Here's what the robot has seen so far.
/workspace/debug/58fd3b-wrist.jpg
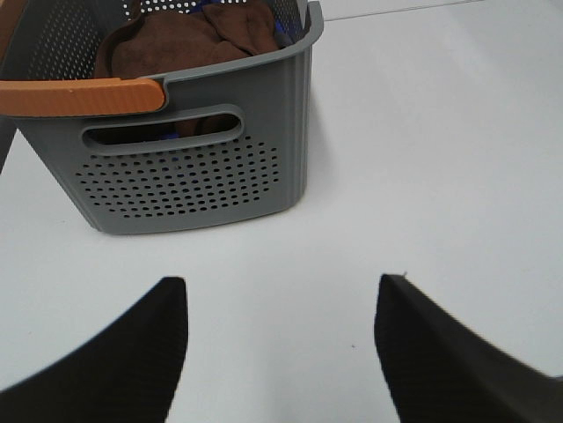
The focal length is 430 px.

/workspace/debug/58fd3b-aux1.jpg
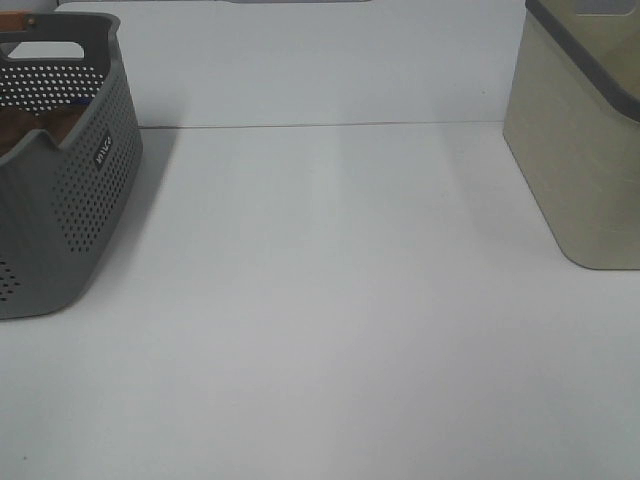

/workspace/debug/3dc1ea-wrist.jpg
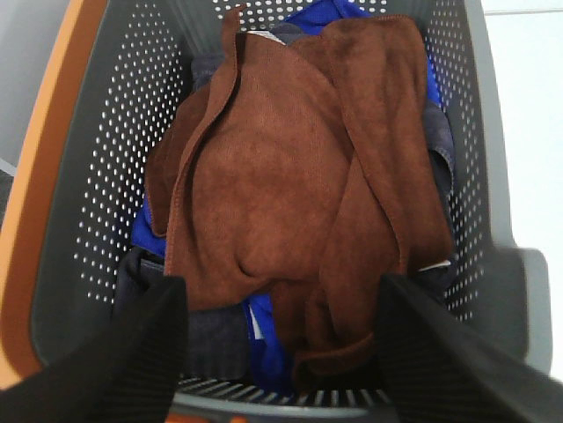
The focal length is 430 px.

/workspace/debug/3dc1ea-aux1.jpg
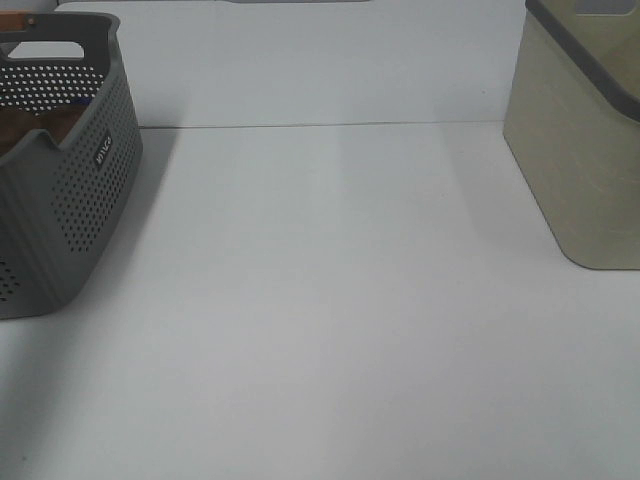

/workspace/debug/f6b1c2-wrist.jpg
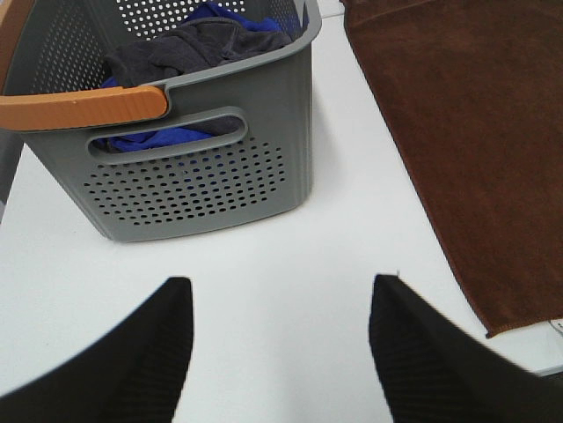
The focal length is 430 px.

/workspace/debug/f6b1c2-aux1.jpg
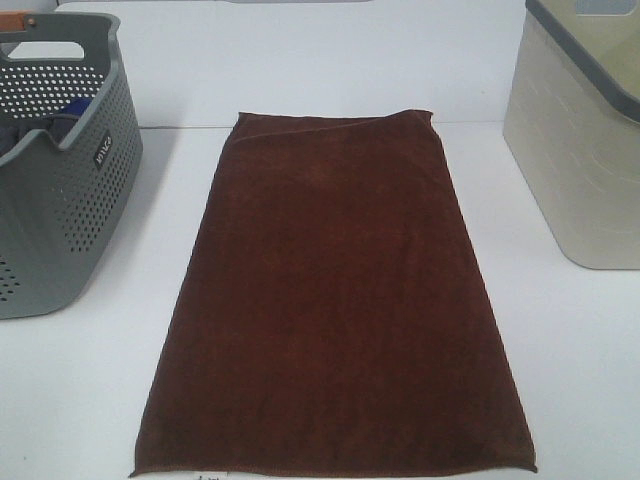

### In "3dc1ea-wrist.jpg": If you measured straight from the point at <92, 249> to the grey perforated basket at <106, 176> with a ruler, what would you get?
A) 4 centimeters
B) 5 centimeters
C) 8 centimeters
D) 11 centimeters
B

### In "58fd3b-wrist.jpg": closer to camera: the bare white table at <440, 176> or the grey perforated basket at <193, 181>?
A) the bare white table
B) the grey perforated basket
B

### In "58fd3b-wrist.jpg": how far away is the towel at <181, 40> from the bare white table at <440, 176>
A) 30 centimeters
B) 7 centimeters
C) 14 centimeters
A

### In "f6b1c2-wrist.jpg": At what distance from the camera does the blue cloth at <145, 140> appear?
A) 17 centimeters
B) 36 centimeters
B

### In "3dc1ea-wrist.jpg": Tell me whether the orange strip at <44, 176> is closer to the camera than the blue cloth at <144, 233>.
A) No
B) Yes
B

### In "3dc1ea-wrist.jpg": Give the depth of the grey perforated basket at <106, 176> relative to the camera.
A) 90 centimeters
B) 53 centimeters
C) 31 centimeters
C

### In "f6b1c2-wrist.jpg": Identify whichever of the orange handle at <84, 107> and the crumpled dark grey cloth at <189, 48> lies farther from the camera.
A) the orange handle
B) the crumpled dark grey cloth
B

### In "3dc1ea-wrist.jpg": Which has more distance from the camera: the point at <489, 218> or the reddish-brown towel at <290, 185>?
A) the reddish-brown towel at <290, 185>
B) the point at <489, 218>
A

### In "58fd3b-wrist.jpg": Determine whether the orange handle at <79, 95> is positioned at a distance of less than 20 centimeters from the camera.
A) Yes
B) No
B

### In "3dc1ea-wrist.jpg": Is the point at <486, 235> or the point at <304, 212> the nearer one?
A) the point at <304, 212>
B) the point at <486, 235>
B

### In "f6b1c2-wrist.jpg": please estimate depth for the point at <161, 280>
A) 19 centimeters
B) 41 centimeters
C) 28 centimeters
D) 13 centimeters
B

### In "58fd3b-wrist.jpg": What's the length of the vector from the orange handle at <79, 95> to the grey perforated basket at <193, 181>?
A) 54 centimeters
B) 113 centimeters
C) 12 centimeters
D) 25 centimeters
C

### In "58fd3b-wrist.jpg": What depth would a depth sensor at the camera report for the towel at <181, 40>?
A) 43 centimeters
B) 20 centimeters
A

